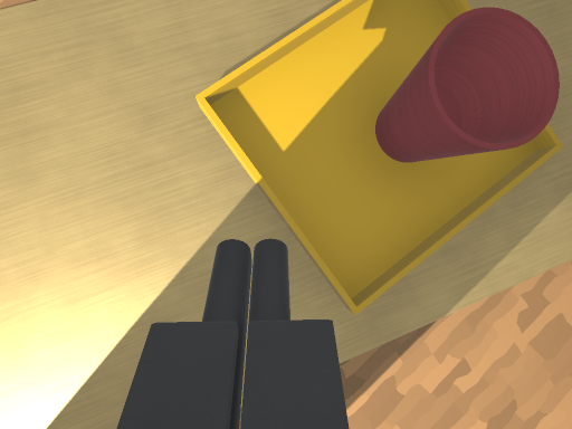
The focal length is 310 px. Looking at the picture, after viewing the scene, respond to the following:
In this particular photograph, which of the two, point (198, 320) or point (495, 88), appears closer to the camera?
point (495, 88)

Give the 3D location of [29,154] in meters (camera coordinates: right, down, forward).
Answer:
(-0.173, -0.040, 0.209)

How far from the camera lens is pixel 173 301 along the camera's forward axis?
21.8 cm

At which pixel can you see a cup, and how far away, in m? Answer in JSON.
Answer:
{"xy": [475, 88], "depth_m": 0.199}

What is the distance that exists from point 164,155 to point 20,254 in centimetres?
11.4

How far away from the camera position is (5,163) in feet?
0.68

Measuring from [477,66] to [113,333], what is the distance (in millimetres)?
292

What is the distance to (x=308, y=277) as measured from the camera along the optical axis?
0.23 m

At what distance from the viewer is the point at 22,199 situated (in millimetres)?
208

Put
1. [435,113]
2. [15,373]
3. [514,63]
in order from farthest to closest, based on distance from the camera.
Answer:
[15,373] → [514,63] → [435,113]

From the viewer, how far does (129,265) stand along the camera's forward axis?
0.21 meters

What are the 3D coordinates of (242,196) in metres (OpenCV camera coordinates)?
(-0.031, -0.013, 0.226)

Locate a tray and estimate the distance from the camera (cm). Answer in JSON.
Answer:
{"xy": [337, 153], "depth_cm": 23.3}

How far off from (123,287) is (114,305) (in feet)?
0.04

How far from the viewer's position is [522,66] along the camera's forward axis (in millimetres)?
170

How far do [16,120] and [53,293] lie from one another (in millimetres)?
119

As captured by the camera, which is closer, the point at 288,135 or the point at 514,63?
the point at 514,63

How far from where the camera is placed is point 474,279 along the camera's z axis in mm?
247

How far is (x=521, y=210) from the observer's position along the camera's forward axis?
0.25 meters
